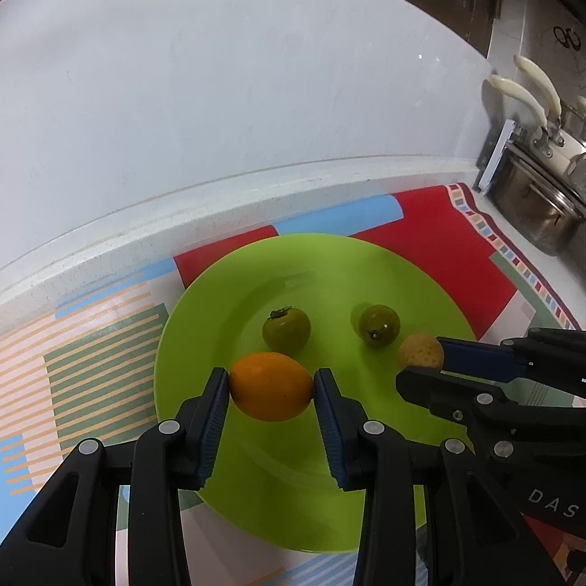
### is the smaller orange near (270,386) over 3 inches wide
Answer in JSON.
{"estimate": false}

